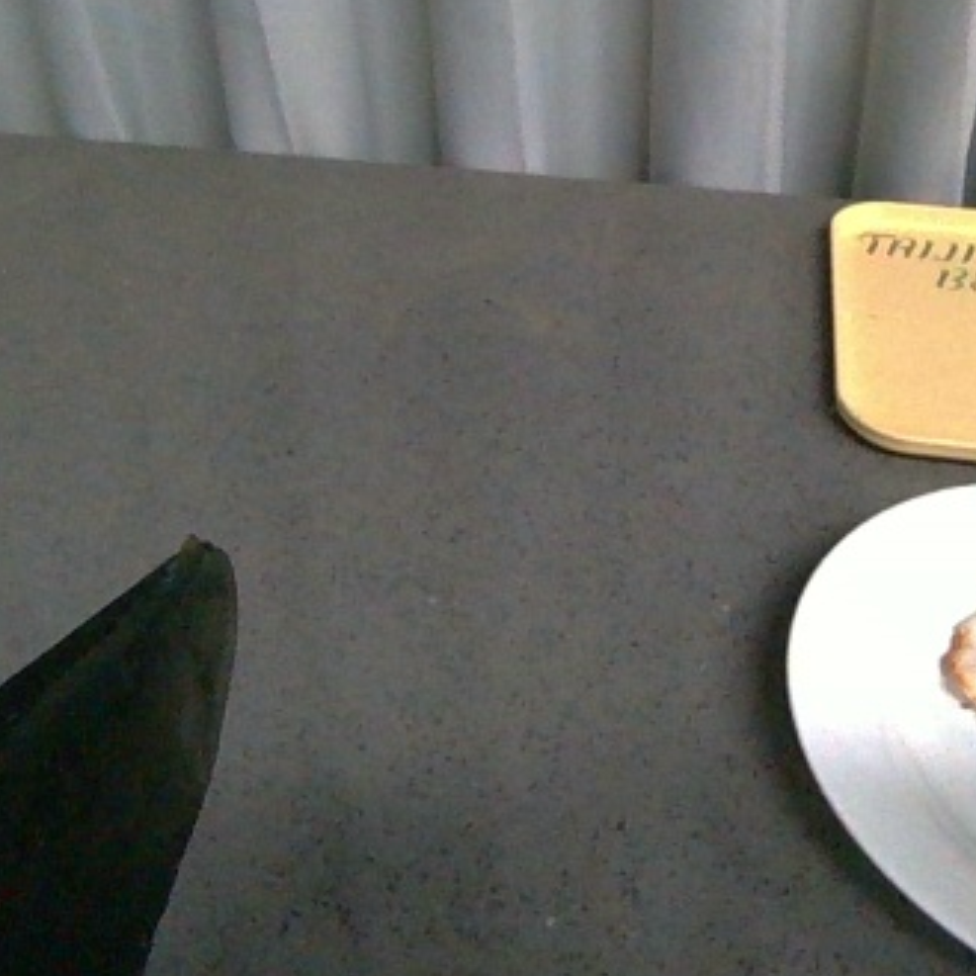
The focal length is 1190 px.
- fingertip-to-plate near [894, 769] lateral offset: right: 0.082 m
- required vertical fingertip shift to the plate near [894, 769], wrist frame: down: 0.222 m
